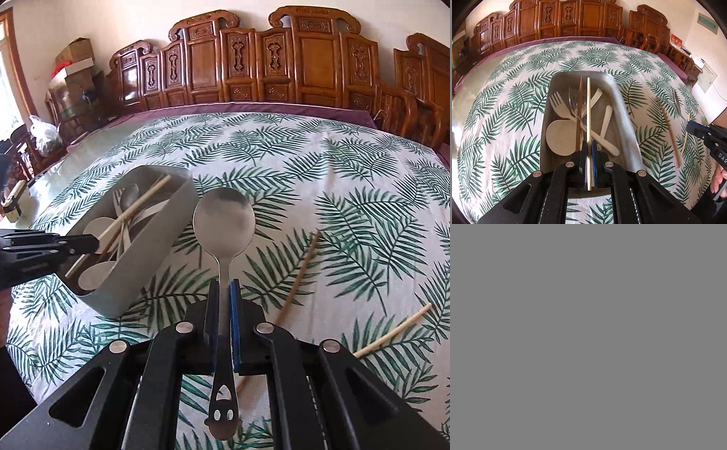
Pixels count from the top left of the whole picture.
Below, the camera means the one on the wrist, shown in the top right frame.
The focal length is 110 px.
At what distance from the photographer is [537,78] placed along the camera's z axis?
26.2 centimetres

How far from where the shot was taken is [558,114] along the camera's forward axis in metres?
0.174

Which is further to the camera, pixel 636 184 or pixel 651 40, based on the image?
pixel 651 40

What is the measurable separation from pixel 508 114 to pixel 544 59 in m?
0.254

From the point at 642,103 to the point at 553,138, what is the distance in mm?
223

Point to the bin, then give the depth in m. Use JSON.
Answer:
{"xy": [624, 110], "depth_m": 0.161}

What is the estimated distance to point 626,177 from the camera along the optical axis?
0.064m

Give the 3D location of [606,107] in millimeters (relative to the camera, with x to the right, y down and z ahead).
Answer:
(35, -20, 212)

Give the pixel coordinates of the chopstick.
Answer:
(588, 110)

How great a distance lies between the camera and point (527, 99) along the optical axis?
21.7cm

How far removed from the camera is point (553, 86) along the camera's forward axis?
178mm

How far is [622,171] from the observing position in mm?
71

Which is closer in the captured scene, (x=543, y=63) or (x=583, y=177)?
(x=583, y=177)

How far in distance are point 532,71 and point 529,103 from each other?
0.142 m

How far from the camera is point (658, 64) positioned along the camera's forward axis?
0.446 meters

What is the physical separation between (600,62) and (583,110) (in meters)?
0.241

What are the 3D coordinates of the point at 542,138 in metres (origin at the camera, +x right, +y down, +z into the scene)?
(-0.058, 0.027, 0.121)

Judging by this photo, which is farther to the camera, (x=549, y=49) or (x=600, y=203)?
(x=549, y=49)

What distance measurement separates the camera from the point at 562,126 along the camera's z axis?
15.8cm
